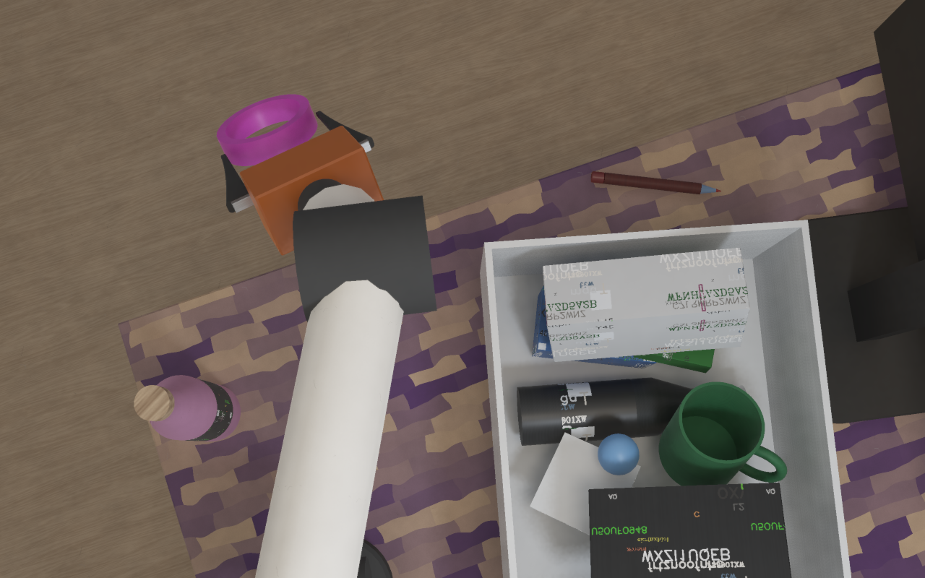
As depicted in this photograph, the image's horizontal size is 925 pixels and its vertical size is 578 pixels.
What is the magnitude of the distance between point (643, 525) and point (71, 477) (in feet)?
4.46

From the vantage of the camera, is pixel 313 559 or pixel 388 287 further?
pixel 388 287

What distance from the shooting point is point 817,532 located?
1019mm

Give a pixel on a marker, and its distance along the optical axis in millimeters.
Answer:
(650, 183), 1171 millimeters

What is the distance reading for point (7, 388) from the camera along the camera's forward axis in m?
2.02

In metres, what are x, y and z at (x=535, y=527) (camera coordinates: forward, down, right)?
(1.125, 0.247, 0.075)

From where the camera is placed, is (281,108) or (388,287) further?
(281,108)

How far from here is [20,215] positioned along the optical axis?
2.07 meters

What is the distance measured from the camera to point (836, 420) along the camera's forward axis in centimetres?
113.7

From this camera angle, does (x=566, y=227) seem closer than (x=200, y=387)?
No

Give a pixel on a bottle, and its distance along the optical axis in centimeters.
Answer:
(597, 409), 108.4 centimeters

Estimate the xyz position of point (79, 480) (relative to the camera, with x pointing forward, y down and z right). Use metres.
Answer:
(1.994, 0.352, -0.702)

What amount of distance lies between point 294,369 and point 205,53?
115.5 cm

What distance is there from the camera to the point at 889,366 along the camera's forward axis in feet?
3.76

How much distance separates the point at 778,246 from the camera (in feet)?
3.53

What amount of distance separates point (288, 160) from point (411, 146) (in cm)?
119.9

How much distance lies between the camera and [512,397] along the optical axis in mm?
1145

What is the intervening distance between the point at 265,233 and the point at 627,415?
1143 millimetres

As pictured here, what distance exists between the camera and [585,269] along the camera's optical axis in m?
0.98
